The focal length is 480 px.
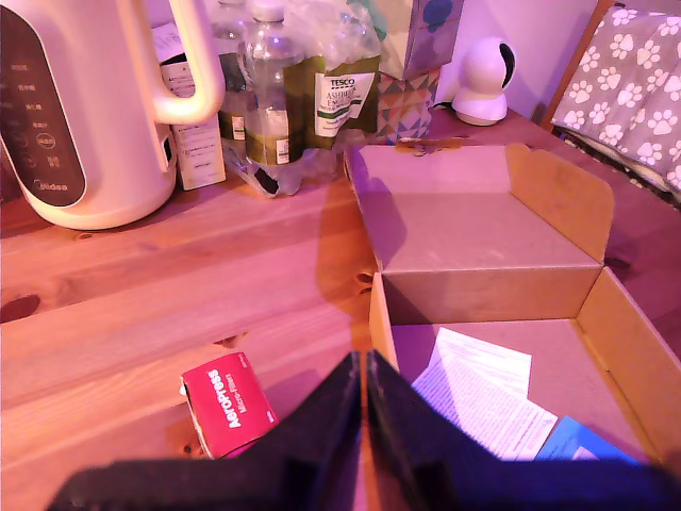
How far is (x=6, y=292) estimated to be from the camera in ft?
1.457

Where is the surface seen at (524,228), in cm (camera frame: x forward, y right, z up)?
(49.0, 18.3, 3.2)

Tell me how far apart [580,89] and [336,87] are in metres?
0.555

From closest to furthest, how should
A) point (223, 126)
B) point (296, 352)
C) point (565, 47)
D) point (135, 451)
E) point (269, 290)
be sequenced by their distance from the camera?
point (135, 451) < point (296, 352) < point (269, 290) < point (223, 126) < point (565, 47)

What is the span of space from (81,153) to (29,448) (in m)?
0.243

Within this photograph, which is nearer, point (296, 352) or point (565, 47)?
point (296, 352)

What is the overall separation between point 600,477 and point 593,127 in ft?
2.948

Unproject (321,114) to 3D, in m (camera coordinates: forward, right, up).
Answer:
(0.519, -0.024, 0.157)

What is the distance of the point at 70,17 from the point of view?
0.357 metres

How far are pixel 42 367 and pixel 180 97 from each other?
271 millimetres

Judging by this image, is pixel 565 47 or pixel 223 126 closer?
pixel 223 126

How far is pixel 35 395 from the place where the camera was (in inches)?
14.52

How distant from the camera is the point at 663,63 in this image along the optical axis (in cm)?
72.6

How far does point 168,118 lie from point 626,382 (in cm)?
45.6

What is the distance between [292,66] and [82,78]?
0.185 metres

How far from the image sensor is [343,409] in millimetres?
94

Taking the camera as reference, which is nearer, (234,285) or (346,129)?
(234,285)

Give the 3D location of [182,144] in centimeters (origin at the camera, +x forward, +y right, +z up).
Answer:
(51.3, -17.2, 12.3)

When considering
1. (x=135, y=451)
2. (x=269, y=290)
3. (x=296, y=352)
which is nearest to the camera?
(x=135, y=451)

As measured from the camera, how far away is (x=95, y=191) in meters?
0.459

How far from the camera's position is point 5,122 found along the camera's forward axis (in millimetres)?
396

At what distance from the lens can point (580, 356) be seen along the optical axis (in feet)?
1.368

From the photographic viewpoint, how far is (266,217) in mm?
544
